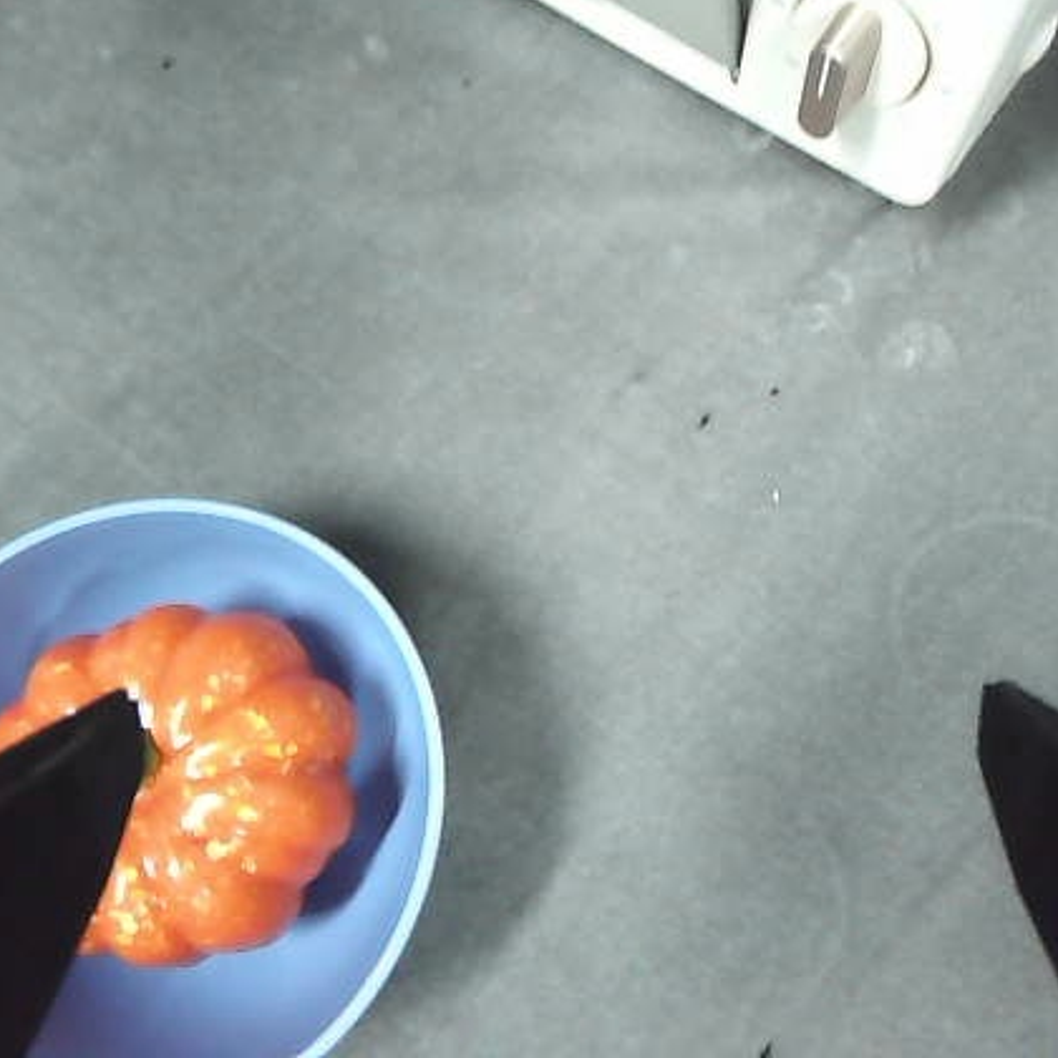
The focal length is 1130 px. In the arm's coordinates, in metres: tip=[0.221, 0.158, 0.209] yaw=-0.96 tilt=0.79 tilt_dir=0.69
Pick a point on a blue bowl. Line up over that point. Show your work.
Blue bowl: at (278, 1001)
Spot straight below the gripper: (614, 856)
Offset right in the picture ≈ -0.078 m
Offset up in the picture ≈ -0.032 m
Picture right, in the arm's axes = (cos(yaw), sin(yaw)) = (cos(-0.96), sin(-0.96)) = (0.574, -0.819)
Picture up, in the arm's axes = (-sin(yaw), cos(yaw)) = (0.819, 0.574)
Move = offset right × picture right + offset up × picture up = -0.078 × (0.574, -0.819) + (-0.032) × (0.819, 0.574) = (-0.071, 0.046) m
Target = tip + move = (0.221, 0.158) + (-0.071, 0.046) = (0.150, 0.204) m
Length of the move = √((-0.071)² + 0.046²) = 0.085 m
Lined up before moving (within 0.02 m)? 0.085 ≥ 0.02, so no
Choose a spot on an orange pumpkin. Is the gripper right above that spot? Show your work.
Orange pumpkin: at (245, 799)
Spot straight below the gripper: (614, 856)
Offset right in the picture ≈ -0.078 m
Offset up in the picture ≈ 0.007 m
Picture right, in the arm's axes = (cos(yaw), sin(yaw)) = (cos(-0.96), sin(-0.96)) = (0.574, -0.819)
Picture up, in the arm's axes = (-sin(yaw), cos(yaw)) = (0.819, 0.574)
Move = offset right × picture right + offset up × picture up = -0.078 × (0.574, -0.819) + 0.007 × (0.819, 0.574) = (-0.039, 0.068) m
Target = tip + move = (0.221, 0.158) + (-0.039, 0.068) = (0.182, 0.226) m
Length of the move = √((-0.039)² + 0.068²) = 0.078 m
Lined up (within 0.02 m)? 0.078 ≥ 0.02, so no
